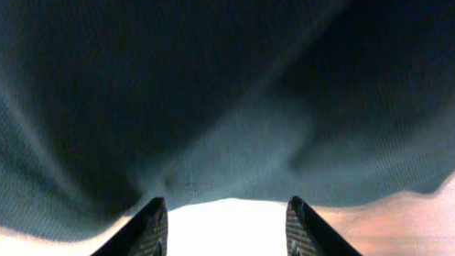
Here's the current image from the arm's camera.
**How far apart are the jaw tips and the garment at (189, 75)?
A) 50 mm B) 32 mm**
A

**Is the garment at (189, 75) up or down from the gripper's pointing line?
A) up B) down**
A

